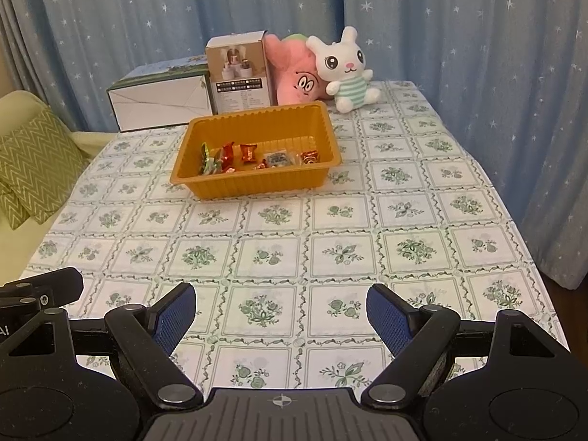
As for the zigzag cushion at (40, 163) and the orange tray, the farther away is the zigzag cushion.
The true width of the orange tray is 11 inches.
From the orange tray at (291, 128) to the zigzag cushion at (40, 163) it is 43 inches.
